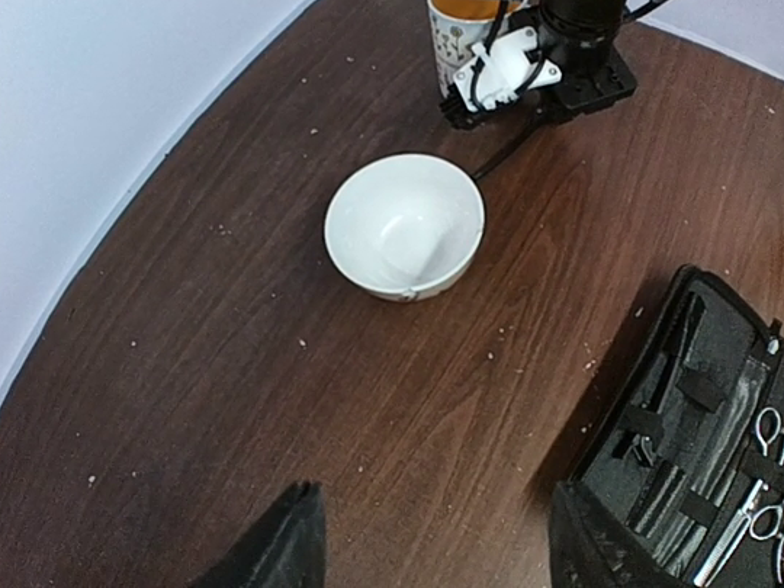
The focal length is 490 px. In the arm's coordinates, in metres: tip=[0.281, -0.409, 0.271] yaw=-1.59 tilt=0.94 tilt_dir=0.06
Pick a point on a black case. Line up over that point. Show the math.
Black case: at (715, 363)
Spot straight below the gripper: (476, 504)
Gap right in the image ≈ 0.189 m
Gap up in the image ≈ 0.088 m
Image right, in the arm's axes = (cos(yaw), sin(yaw)) = (cos(-1.59), sin(-1.59)) = (-0.019, -1.000)
Image up, in the arm's axes = (-sin(yaw), cos(yaw)) = (1.000, -0.019)
Move = gap right * image right + gap up * image up = 0.189 * (-0.019, -1.000) + 0.088 * (1.000, -0.019) = (0.084, -0.191) m
Target = tip + move = (0.281, -0.409) + (0.084, -0.191) = (0.365, -0.600) m
Length of the move = sqrt(0.084^2 + (-0.191)^2) = 0.209 m
Lined up to begin with (within 0.02 m)? 0.209 >= 0.02, so no
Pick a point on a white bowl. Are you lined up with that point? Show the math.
White bowl: at (405, 218)
Spot straight below the gripper: (476, 504)
Gap right in the image ≈ -0.050 m
Gap up in the image ≈ 0.224 m
Image right, in the arm's axes = (cos(yaw), sin(yaw)) = (cos(-1.59), sin(-1.59)) = (-0.019, -1.000)
Image up, in the arm's axes = (-sin(yaw), cos(yaw)) = (1.000, -0.019)
Move = gap right * image right + gap up * image up = -0.050 * (-0.019, -1.000) + 0.224 * (1.000, -0.019) = (0.225, 0.046) m
Target = tip + move = (0.281, -0.409) + (0.225, 0.046) = (0.506, -0.363) m
Length of the move = sqrt(0.225^2 + 0.046^2) = 0.230 m
Lined up (within 0.02 m)? 0.230 >= 0.02, so no
